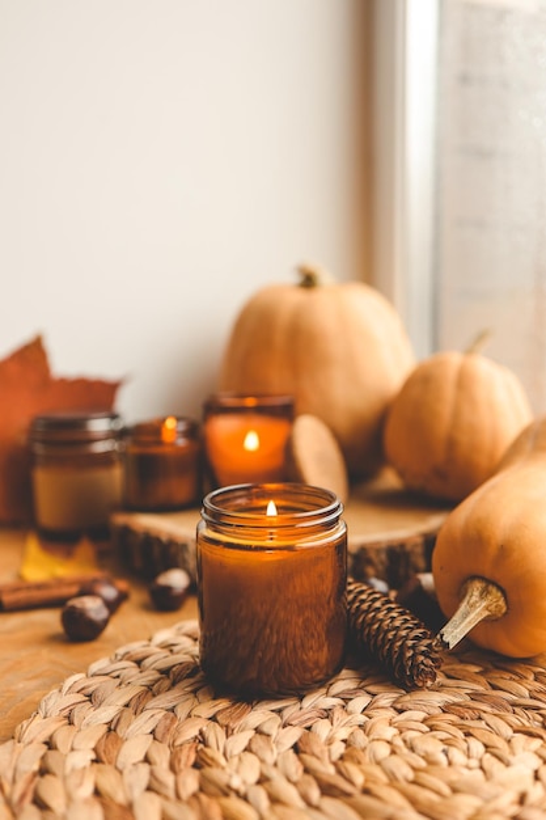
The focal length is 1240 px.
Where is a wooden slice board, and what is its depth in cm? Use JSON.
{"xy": [365, 516], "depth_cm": 80.8}
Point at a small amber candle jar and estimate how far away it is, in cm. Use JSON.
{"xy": [273, 588], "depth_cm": 58.4}
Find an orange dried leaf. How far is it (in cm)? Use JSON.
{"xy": [55, 562], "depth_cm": 80.7}
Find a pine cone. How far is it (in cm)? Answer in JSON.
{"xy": [392, 635], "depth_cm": 60.5}
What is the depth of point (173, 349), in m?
0.962
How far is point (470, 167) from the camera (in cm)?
95.2
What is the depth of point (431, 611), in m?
0.664
